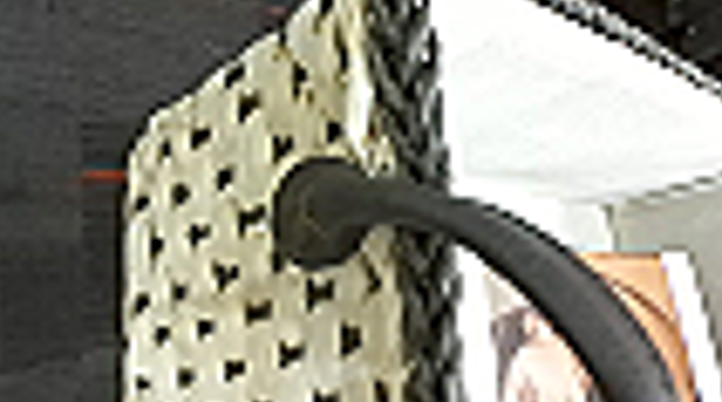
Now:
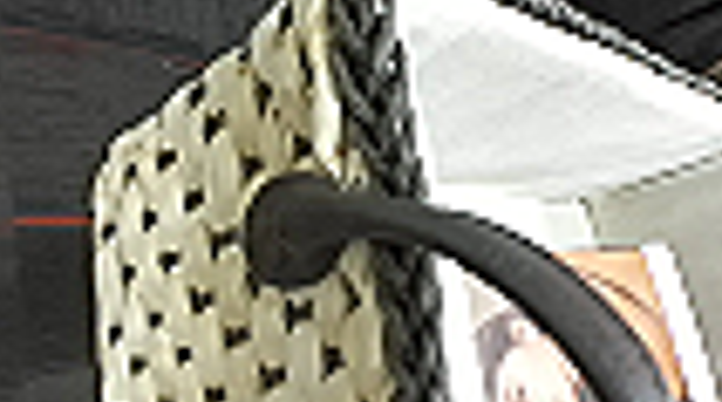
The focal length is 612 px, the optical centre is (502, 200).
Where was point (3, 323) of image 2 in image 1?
[65, 287]
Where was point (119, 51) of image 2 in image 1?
out of view
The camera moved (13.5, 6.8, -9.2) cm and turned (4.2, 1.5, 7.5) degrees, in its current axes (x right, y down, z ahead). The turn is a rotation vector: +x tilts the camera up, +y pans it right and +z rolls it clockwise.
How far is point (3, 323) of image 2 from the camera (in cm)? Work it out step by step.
In image 1: (65, 287)
Lens distortion: small
With the camera's turn undone = (65, 287) rotated by (-4.2, -1.5, -7.5) degrees = (51, 395)
Disparity in y = 395 - 323 = 72 px
Pixels from centre = 395 - 200 = 195 px
Depth = (focal length * move down - pixels from centre * move ahead) / disparity = (612 * 6.8 - 195 * (-9.2)) / 72 = (4161.6 - (-1794)) / 72 = 5955.6 / 72 = 82.7 cm
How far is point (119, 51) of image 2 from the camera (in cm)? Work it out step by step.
In image 1: out of view, so can't triangulate
Depth: about 107.5 cm
